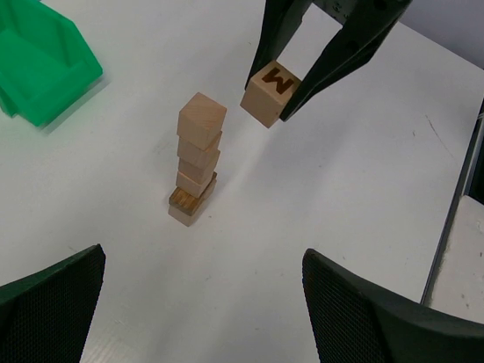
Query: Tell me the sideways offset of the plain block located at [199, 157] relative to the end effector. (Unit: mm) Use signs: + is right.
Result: -10
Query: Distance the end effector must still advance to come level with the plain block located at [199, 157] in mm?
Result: 157
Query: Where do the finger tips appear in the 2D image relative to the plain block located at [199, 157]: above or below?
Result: below
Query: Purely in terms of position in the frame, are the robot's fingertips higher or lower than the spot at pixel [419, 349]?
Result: higher
